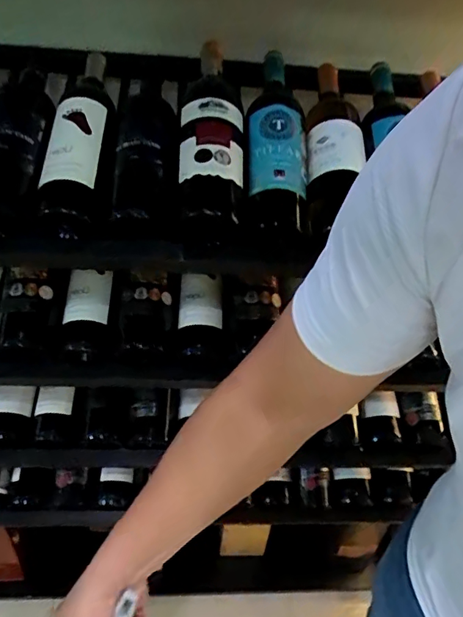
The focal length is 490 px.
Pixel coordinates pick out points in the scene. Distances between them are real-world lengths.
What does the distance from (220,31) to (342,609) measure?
1289mm

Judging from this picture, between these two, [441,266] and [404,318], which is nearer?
[441,266]

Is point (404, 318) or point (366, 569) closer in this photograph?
point (404, 318)

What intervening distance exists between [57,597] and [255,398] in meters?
1.145

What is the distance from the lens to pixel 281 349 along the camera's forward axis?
1.313 ft

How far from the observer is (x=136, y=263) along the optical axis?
0.531 m

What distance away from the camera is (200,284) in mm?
689

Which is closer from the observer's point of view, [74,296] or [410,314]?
[410,314]

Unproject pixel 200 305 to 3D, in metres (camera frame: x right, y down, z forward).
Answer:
(-0.043, -0.004, 0.686)

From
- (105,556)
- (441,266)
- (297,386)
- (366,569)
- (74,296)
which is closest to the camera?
(441,266)

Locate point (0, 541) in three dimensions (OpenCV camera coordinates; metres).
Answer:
(-0.578, 0.584, 1.222)

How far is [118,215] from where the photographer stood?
1.722 ft

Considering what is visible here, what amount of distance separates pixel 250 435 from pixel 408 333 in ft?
0.550

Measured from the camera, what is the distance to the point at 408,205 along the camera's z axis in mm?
253

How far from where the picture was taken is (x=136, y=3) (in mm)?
495

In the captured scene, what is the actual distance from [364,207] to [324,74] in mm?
484

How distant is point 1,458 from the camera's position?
0.786 metres

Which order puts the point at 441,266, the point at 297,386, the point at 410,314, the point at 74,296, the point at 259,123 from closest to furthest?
the point at 441,266 < the point at 410,314 < the point at 297,386 < the point at 259,123 < the point at 74,296

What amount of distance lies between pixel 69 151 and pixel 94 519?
707 mm

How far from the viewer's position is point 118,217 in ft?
1.725

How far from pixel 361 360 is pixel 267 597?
1151 mm

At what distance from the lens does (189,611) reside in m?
1.203

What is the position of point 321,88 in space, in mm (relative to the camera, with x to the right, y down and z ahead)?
(125, -305, 676)
